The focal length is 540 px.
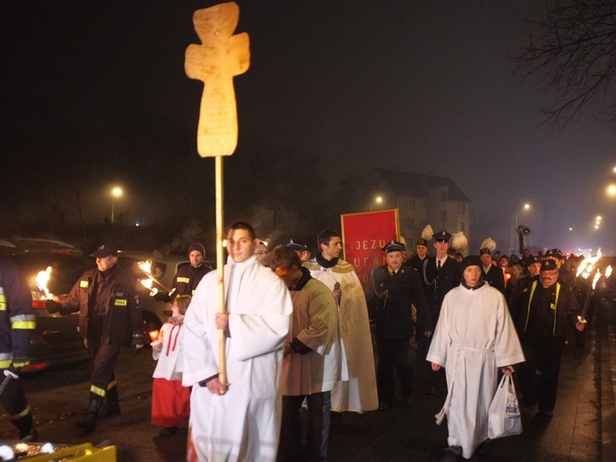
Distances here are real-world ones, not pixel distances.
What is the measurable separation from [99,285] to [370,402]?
3.38 m

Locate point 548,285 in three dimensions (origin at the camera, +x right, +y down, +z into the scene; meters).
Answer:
(3.03, 0.69, 6.74)

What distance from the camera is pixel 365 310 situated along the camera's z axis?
6343 millimetres

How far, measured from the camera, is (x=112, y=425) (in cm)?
597

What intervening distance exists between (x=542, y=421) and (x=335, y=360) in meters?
3.21

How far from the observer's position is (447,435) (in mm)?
5838

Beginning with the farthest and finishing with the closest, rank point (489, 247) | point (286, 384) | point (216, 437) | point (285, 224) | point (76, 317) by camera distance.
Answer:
point (285, 224) > point (489, 247) > point (76, 317) > point (286, 384) > point (216, 437)

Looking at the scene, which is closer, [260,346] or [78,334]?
[260,346]

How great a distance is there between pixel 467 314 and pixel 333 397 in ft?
6.12

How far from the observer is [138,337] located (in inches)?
244

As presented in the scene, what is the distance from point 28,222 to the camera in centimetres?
2498

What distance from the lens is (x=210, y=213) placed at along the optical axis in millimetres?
30701

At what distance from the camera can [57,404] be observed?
671 centimetres

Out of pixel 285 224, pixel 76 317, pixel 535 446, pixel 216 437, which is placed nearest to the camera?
pixel 216 437

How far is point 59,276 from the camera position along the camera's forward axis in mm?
8096

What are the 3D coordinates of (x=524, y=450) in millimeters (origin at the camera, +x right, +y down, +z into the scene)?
(2224, 2257, 5501)

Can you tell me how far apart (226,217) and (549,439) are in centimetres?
2661

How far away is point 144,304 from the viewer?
9782 millimetres

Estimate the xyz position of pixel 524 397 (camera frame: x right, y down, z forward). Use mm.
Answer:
(2812, 2169, 6954)

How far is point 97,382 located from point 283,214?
26924mm

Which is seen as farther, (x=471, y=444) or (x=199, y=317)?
(x=471, y=444)

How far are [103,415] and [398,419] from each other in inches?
134
